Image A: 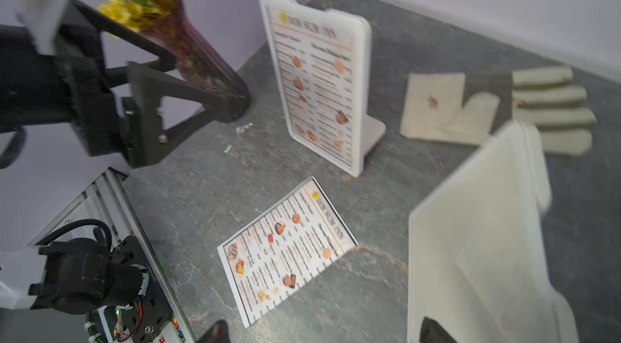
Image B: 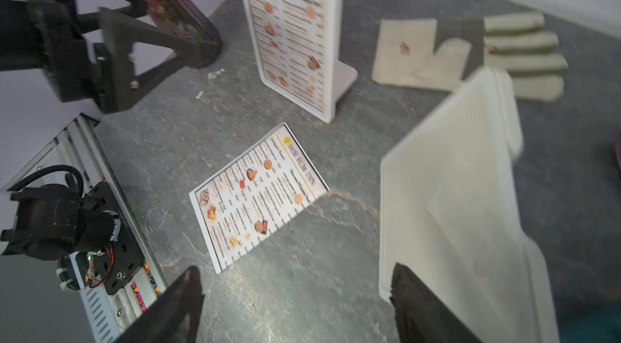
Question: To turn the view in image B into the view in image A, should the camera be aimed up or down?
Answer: up

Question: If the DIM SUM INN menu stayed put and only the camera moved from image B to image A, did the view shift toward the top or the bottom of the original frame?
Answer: the top

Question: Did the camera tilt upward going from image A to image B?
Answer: no

